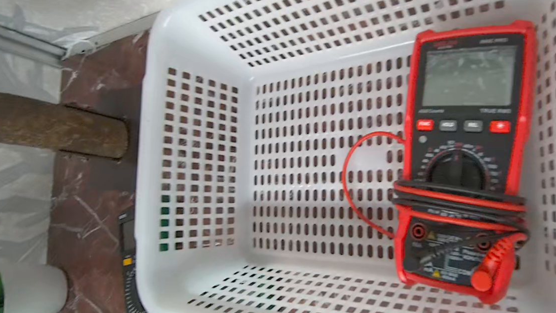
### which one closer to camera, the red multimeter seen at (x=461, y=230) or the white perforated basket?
The red multimeter

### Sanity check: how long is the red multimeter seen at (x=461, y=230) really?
16.4 centimeters

